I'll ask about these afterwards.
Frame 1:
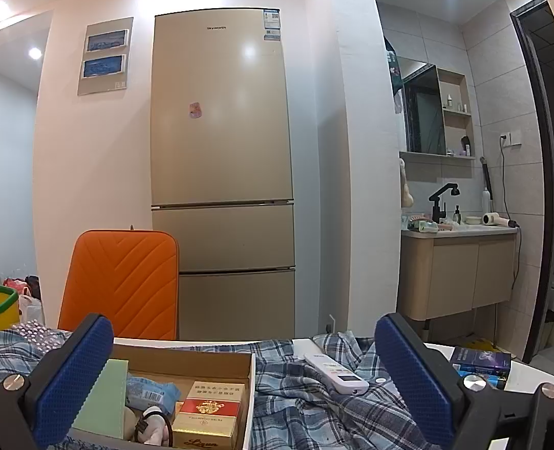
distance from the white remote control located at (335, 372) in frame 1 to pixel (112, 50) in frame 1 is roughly 1.93 meters
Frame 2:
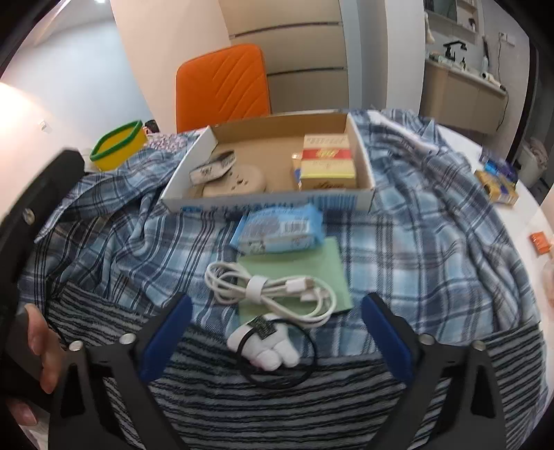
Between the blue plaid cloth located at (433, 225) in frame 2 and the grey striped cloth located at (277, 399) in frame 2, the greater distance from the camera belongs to the blue plaid cloth.
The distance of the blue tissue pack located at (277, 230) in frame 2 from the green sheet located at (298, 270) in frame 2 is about 0.04 meters.
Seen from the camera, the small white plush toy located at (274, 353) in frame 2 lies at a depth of 0.13 meters.
